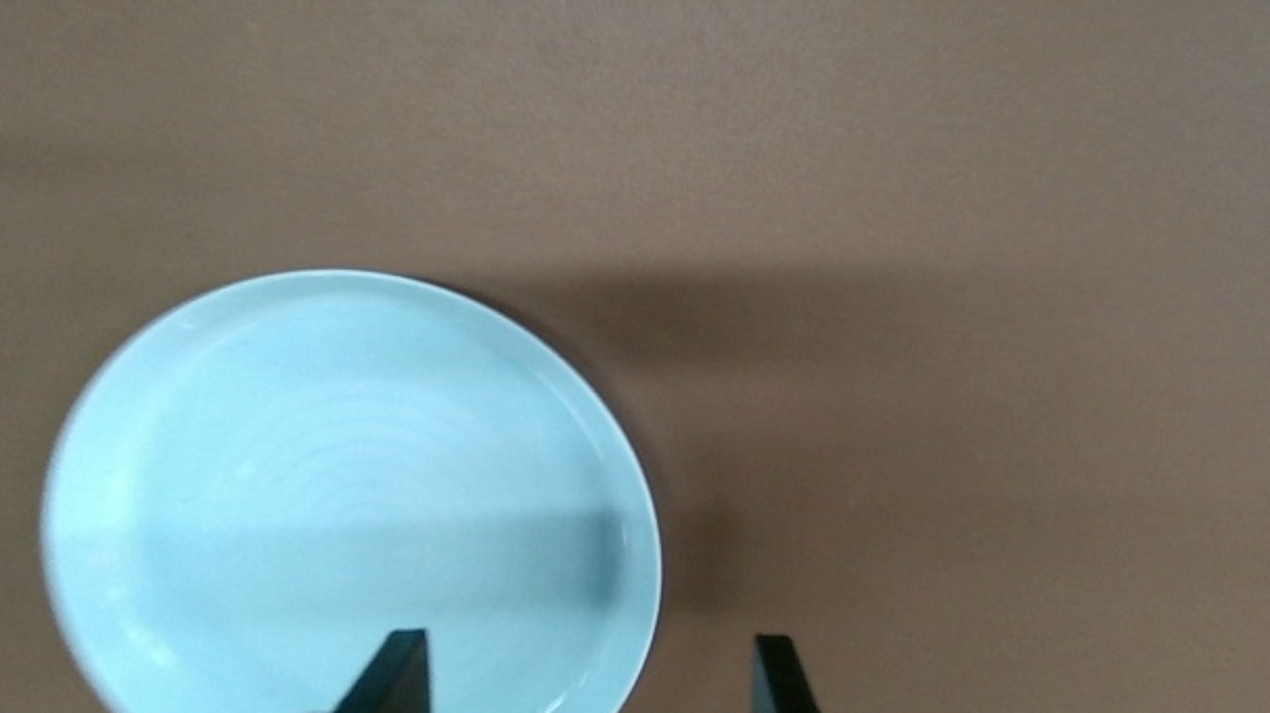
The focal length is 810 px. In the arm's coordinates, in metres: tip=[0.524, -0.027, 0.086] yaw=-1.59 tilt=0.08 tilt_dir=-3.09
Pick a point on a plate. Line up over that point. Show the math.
Plate: pixel (321, 461)
Going straight down, the gripper lands at: (609, 525)
Error right in the image ≈ -0.086 m
Error up in the image ≈ 0.019 m
Image right, in the arm's axes = (cos(yaw), sin(yaw)) = (cos(-1.59), sin(-1.59)) = (-0.019, -1.000)
Image up, in the arm's axes = (-sin(yaw), cos(yaw)) = (1.000, -0.019)
Move = error right * image right + error up * image up = -0.086 * (-0.019, -1.000) + 0.019 * (1.000, -0.019) = (0.021, 0.086) m
New position = tip + move = (0.524, -0.027) + (0.021, 0.086) = (0.545, 0.059) m
Length of the move = sqrt(0.021^2 + 0.086^2) = 0.089 m
Lined up already (within 0.02 m)? 0.089 >= 0.02, so no
